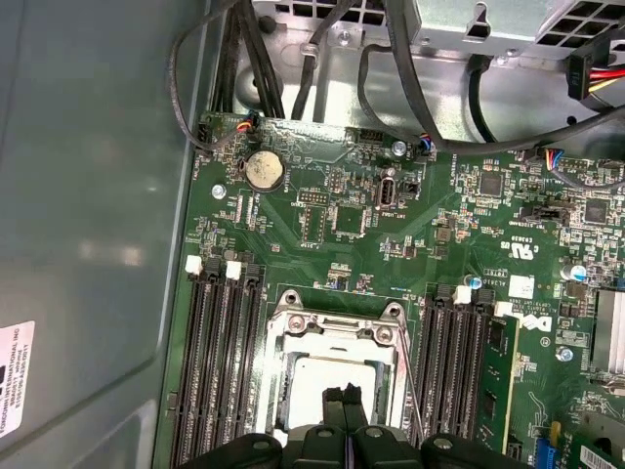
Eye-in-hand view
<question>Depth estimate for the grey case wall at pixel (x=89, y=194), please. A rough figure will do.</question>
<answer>0.13 metres</answer>
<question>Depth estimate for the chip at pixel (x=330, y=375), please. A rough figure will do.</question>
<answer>0.20 metres</answer>
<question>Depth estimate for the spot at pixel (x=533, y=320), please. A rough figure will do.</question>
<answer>0.21 metres</answer>
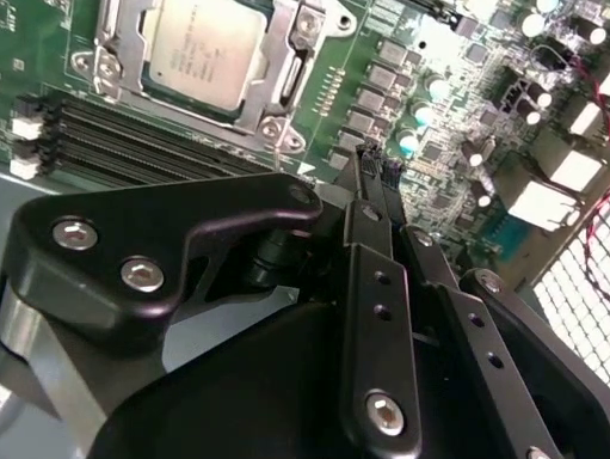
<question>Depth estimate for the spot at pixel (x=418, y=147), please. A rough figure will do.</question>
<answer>0.21 metres</answer>
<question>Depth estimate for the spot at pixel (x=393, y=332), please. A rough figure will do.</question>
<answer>0.08 metres</answer>
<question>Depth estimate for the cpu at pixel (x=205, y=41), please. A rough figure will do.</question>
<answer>0.18 metres</answer>
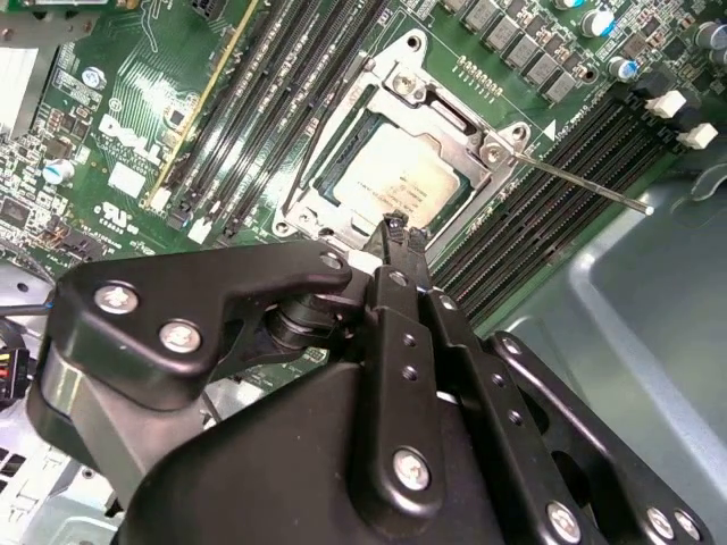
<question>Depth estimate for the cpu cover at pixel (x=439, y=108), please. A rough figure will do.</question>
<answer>0.17 metres</answer>
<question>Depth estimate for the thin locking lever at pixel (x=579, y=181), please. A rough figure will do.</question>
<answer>0.14 metres</answer>
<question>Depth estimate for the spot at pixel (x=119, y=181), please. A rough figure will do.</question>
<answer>0.19 metres</answer>
